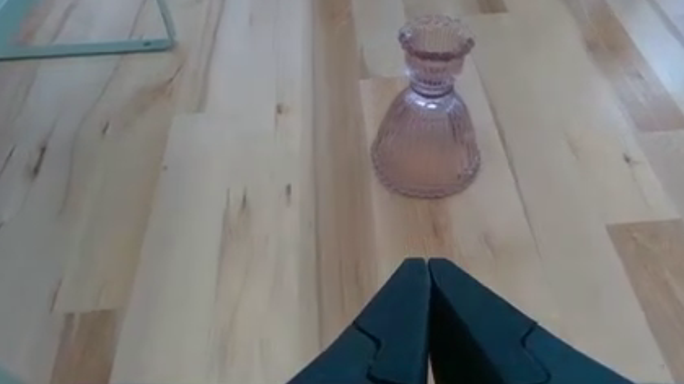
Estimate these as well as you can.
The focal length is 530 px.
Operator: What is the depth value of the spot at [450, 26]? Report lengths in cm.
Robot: Around 28.1 centimeters.
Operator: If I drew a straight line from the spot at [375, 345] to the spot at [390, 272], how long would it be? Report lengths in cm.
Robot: Looks like 22.4 centimeters.
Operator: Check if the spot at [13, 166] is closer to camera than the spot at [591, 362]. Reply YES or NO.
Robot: NO
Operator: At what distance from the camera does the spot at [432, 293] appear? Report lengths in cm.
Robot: It's roughly 8.7 centimeters from the lens.
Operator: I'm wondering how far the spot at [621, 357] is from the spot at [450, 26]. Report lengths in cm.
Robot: approx 19.1 centimeters
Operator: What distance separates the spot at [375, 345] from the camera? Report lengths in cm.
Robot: Roughly 6.8 centimeters.
